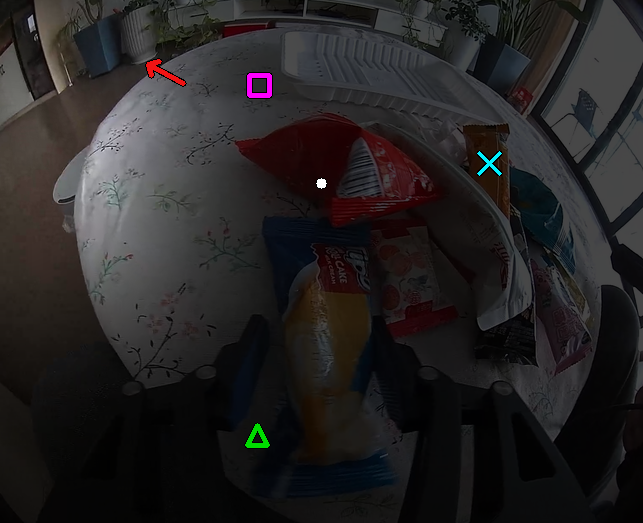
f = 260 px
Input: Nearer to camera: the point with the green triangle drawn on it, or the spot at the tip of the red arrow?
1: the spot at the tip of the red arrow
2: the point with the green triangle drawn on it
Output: 2
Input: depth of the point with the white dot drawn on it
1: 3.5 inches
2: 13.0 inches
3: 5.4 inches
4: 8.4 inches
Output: 3
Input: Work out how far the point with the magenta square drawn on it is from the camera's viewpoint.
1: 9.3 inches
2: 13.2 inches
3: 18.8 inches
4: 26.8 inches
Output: 1
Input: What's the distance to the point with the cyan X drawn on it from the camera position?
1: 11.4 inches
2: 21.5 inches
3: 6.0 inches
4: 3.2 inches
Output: 3
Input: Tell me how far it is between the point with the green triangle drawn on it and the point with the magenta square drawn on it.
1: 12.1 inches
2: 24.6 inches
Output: 1
